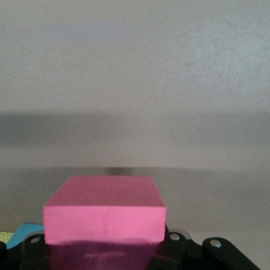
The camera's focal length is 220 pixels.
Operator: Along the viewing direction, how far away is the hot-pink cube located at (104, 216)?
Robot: 10.6 cm.
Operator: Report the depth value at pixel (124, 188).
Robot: 13.6 cm.
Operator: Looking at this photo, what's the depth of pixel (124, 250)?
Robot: 10.9 cm.
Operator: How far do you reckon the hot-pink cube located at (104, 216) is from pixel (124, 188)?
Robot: 3.1 cm.
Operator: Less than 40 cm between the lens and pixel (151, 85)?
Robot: Yes.
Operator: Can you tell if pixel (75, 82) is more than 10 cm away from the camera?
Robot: Yes.
